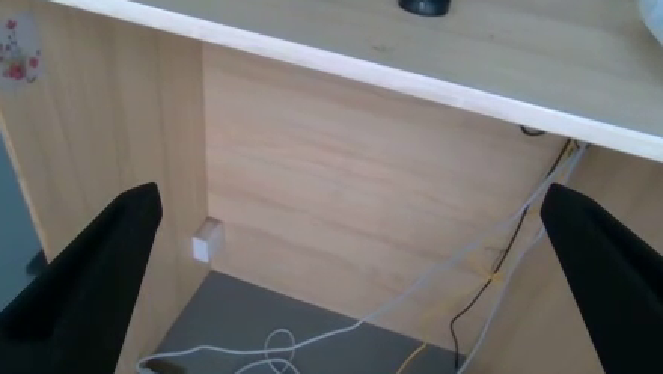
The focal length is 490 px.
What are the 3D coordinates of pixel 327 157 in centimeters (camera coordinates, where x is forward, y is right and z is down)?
(102.3, -0.8, -5.7)

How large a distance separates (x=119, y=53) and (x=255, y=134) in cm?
35.6

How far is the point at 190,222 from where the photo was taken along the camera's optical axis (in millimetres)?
1135

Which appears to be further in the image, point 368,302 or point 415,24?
point 368,302

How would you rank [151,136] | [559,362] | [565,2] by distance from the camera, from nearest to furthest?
[565,2] < [559,362] < [151,136]

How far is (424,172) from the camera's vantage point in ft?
3.233

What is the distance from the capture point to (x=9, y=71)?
1.812ft

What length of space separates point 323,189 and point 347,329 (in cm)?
41.6

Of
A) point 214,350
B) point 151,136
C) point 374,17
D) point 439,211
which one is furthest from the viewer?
point 214,350

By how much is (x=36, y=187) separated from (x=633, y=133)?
0.673 meters

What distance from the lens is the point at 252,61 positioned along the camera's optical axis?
3.056 ft

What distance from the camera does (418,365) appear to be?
121.7 centimetres

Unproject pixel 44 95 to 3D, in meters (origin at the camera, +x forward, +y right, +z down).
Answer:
(0.612, -0.357, -0.113)

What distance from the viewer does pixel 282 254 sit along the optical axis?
124.2 cm

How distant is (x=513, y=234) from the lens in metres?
1.010

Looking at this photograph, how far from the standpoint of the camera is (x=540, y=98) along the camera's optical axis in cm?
36.6

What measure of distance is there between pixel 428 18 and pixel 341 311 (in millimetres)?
979

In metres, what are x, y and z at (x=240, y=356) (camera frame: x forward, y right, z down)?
(1.196, -0.226, 0.422)

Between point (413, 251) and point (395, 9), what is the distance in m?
0.722

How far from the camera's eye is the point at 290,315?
4.221ft

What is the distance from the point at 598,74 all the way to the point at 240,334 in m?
1.050

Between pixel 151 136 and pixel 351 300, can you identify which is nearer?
pixel 151 136

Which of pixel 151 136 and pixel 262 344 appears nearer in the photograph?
pixel 151 136
